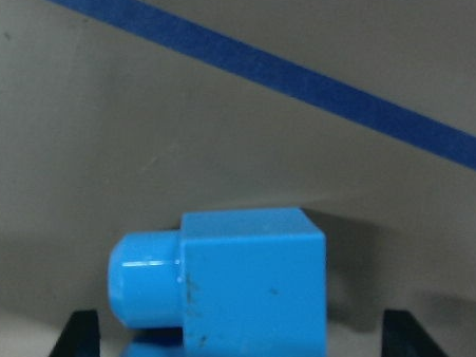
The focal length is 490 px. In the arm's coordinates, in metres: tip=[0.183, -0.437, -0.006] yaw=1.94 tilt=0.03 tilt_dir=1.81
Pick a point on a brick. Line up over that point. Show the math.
Brick: pixel (235, 303)
Going straight down, the gripper lands at: (244, 321)
Offset right in the image ≈ -0.006 m
Offset up in the image ≈ 0.025 m
Image right, in the arm's axes = (cos(yaw), sin(yaw)) = (cos(1.94), sin(1.94)) = (-0.361, 0.933)
Image up, in the arm's axes = (-sin(yaw), cos(yaw)) = (-0.933, -0.361)
Move = offset right * image right + offset up * image up = -0.006 * (-0.361, 0.933) + 0.025 * (-0.933, -0.361) = (-0.021, -0.015) m
Goal = tip + move = (0.183, -0.437) + (-0.021, -0.015) = (0.162, -0.452) m
Length of the move = sqrt((-0.021)^2 + (-0.015)^2) = 0.026 m
Lined up before moving (within 0.02 m)? 0.026 >= 0.02, so no
